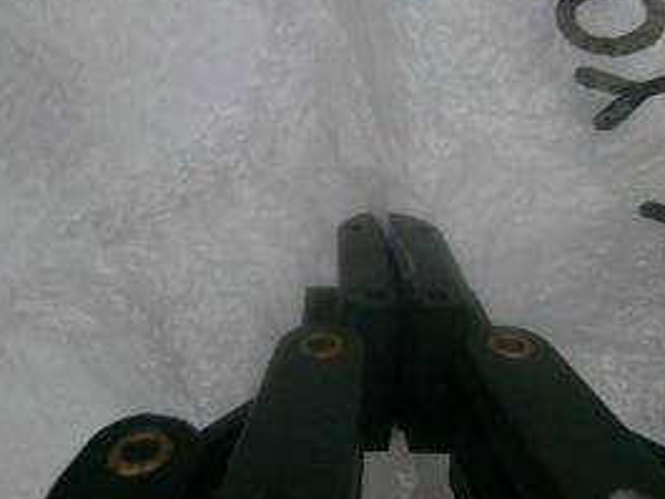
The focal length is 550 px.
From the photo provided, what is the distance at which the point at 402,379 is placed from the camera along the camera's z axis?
3.16 inches

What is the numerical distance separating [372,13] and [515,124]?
55 millimetres

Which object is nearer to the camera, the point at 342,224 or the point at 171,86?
the point at 342,224

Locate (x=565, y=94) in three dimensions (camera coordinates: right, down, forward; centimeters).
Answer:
(5.6, -3.7, 12.8)

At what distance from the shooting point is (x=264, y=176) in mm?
125

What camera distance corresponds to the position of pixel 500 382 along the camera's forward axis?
0.211 feet

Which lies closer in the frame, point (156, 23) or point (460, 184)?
point (460, 184)

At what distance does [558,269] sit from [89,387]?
0.302ft

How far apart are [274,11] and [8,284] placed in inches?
4.02

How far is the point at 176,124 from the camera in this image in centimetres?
13.9

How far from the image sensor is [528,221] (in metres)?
0.105

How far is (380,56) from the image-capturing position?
13.9cm

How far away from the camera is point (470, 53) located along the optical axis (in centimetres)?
14.1

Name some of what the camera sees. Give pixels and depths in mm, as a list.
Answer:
- bag [121, 169]: 133 mm

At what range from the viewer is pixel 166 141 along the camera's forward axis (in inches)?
5.36

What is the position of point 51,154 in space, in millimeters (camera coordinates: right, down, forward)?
(-70, -24, 135)
